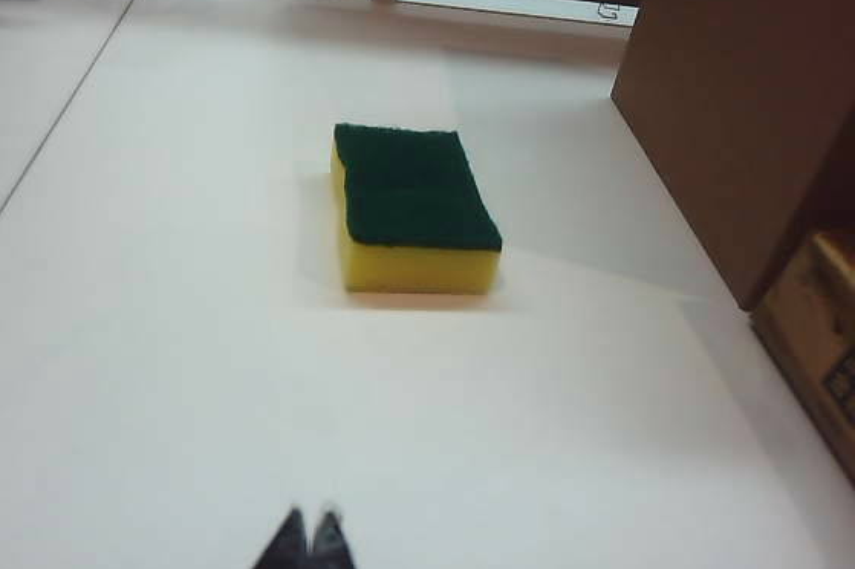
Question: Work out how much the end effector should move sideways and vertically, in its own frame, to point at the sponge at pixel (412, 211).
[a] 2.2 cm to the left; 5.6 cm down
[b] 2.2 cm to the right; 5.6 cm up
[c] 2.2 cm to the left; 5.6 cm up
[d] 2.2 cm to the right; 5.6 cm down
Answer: d

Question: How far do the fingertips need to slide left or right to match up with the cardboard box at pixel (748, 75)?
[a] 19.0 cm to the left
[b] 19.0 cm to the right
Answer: b

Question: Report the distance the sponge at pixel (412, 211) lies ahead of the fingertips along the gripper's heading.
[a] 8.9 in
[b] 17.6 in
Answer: a

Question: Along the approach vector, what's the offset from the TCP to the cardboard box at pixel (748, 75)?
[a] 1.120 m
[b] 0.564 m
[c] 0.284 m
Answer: c

